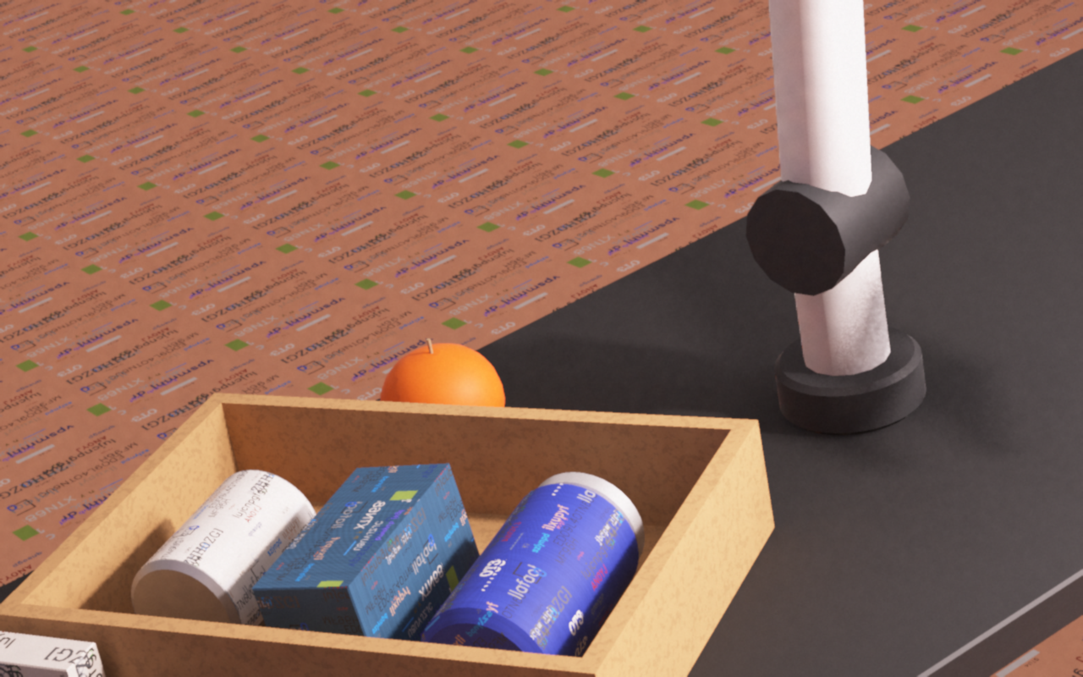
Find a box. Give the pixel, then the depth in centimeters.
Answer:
(374, 557), 136.2 centimeters

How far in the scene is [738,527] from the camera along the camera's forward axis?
1.428m

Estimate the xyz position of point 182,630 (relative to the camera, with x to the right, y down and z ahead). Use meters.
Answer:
(-0.199, 0.161, 1.354)

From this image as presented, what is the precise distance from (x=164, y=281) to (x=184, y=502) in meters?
2.179

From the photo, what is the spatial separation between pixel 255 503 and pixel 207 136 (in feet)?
9.286

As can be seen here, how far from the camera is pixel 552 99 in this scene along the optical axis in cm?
410.6

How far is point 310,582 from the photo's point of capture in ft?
4.440

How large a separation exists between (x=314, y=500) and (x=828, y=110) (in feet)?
1.392

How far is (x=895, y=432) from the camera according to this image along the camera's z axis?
1561mm

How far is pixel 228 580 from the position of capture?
1.422 meters

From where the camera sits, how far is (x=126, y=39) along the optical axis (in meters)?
4.812

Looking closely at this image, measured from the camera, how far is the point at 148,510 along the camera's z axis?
1.527m

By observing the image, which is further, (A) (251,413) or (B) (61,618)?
(A) (251,413)

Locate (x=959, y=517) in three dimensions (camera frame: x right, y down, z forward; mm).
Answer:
(249, 107, 1459)

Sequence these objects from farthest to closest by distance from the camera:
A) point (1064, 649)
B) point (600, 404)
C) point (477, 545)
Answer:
1. point (1064, 649)
2. point (600, 404)
3. point (477, 545)

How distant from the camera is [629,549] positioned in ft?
4.596

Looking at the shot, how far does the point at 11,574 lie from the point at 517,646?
1.804 m
